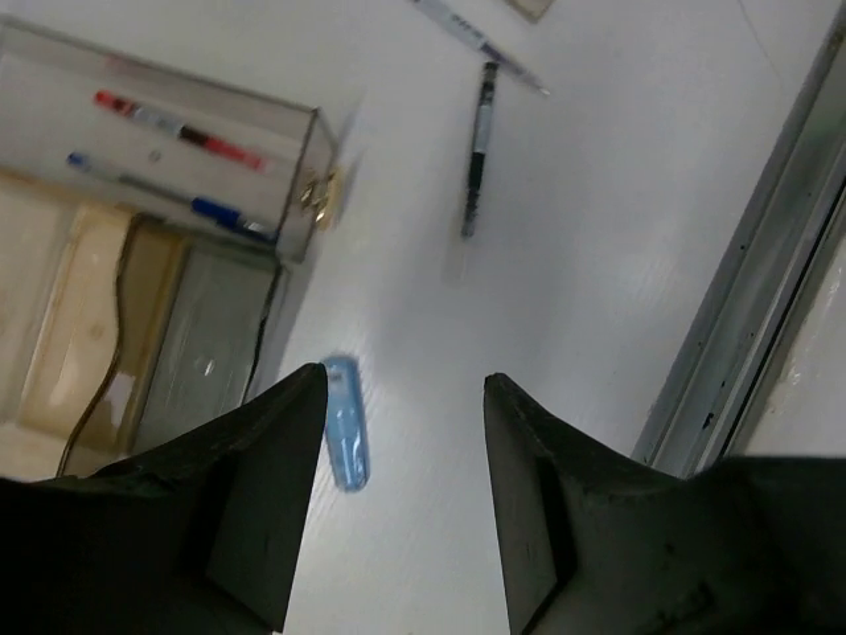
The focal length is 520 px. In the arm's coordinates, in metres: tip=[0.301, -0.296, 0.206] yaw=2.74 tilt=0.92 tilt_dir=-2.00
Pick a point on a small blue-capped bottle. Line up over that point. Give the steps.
Small blue-capped bottle: at (345, 406)
Where the gripper would land: (406, 359)
Gap right in the image ≈ -0.038 m
Gap up in the image ≈ -0.029 m
Image right, in the arm's axes = (cos(yaw), sin(yaw)) = (cos(2.74), sin(2.74)) = (-0.920, 0.391)
Image up, in the arm's axes = (-sin(yaw), cos(yaw)) = (-0.391, -0.920)
Move = gap right * image right + gap up * image up = -0.038 * (-0.920, 0.391) + (-0.029) * (-0.391, -0.920) = (0.046, 0.012) m
Goal = tip + move = (0.301, -0.296) + (0.046, 0.012) = (0.347, -0.284) m
Length of the move = sqrt(0.046^2 + 0.012^2) = 0.048 m
Already lined up (within 0.02 m)? 0.048 >= 0.02, so no
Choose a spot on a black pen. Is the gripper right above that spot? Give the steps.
Black pen: at (489, 78)
Where the gripper would land: (406, 359)
Gap right in the image ≈ 0.051 m
Gap up in the image ≈ 0.178 m
Image right, in the arm's axes = (cos(yaw), sin(yaw)) = (cos(2.74), sin(2.74)) = (-0.920, 0.391)
Image up, in the arm's axes = (-sin(yaw), cos(yaw)) = (-0.391, -0.920)
Move = gap right * image right + gap up * image up = 0.051 * (-0.920, 0.391) + 0.178 * (-0.391, -0.920) = (-0.117, -0.144) m
Goal = tip + move = (0.301, -0.296) + (-0.117, -0.144) = (0.184, -0.440) m
Length of the move = sqrt((-0.117)^2 + (-0.144)^2) = 0.186 m
Lined up (within 0.02 m)? 0.186 >= 0.02, so no
